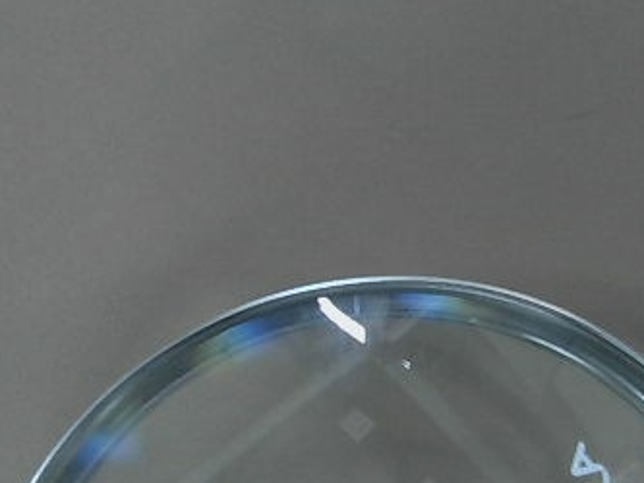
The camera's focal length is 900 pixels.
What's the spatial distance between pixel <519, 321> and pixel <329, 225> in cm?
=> approximately 5.4 centimeters
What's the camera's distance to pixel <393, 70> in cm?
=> approximately 23.4 centimeters
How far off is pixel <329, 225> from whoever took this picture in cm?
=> approximately 23.0 centimeters
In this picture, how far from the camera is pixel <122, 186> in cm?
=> approximately 23.2 centimeters
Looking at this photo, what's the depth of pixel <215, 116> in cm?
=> approximately 23.4 centimeters
